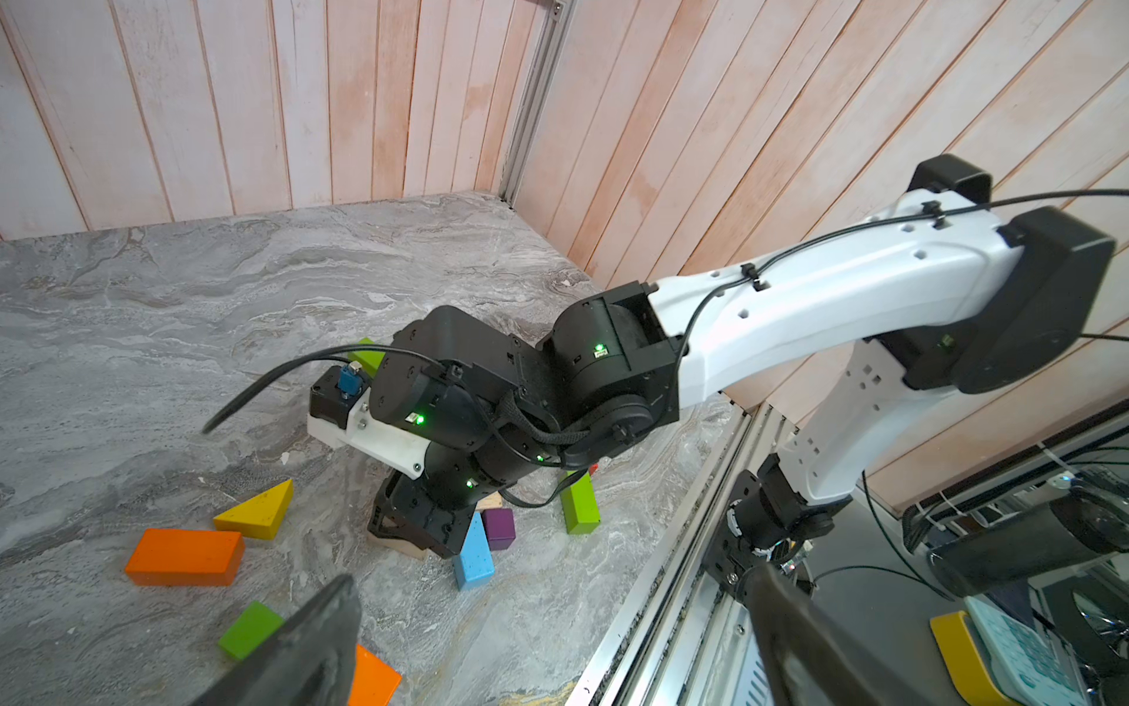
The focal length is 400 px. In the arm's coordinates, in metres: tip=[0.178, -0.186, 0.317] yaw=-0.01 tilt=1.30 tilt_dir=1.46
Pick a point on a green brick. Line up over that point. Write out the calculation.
Green brick: at (260, 621)
Going straight down, the gripper lands: below the image
Gap right in the image ≈ -0.123 m
Gap up in the image ≈ 0.050 m
Image right, in the arm's axes = (cos(yaw), sin(yaw)) = (cos(-0.01), sin(-0.01)) = (1.000, -0.010)
Image up, in the arm's axes = (-sin(yaw), cos(yaw)) = (0.010, 1.000)
Move = gap right × image right + gap up × image up = -0.123 × (1.000, -0.010) + 0.050 × (0.010, 1.000) = (-0.122, 0.051) m
New position = tip + move = (0.178, -0.186) + (-0.122, 0.051) = (0.056, -0.135) m
Distance to move = √((-0.122)² + 0.051²) = 0.132 m
Already lined up (within 0.02 m)? 0.132 ≥ 0.02, so no
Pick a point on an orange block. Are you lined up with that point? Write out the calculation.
Orange block: at (178, 557)
Going straight down, the gripper lands: below the image
Gap right in the image ≈ -0.191 m
Gap up in the image ≈ 0.081 m
Image right, in the arm's axes = (cos(yaw), sin(yaw)) = (cos(-0.01), sin(-0.01)) = (1.000, -0.010)
Image up, in the arm's axes = (-sin(yaw), cos(yaw)) = (0.010, 1.000)
Move = gap right × image right + gap up × image up = -0.191 × (1.000, -0.010) + 0.081 × (0.010, 1.000) = (-0.190, 0.083) m
New position = tip + move = (0.178, -0.186) + (-0.190, 0.083) = (-0.012, -0.103) m
Distance to move = √((-0.190)² + 0.083²) = 0.207 m
Lined up (within 0.02 m)? 0.207 ≥ 0.02, so no
